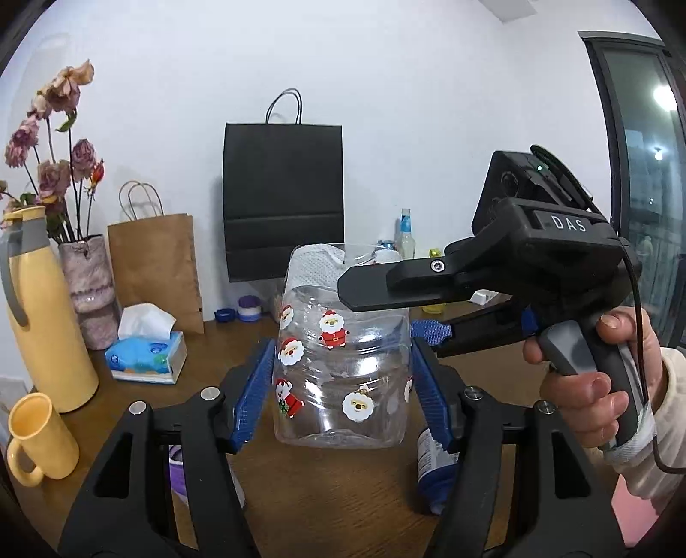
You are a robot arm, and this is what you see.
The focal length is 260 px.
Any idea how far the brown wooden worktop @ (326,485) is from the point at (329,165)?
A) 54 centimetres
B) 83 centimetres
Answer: A
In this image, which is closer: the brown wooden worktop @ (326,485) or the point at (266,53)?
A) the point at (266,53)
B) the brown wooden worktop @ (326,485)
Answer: B
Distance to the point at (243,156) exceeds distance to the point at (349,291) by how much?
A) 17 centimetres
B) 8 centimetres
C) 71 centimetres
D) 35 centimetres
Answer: D
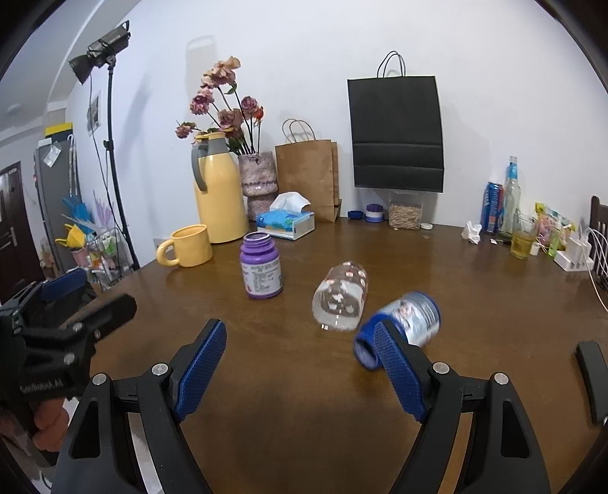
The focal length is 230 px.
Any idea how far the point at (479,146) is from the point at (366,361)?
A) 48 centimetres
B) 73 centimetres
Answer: B
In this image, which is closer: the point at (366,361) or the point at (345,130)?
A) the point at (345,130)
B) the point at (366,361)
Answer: B
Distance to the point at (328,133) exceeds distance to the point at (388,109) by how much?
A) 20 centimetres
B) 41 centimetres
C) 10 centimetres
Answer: A
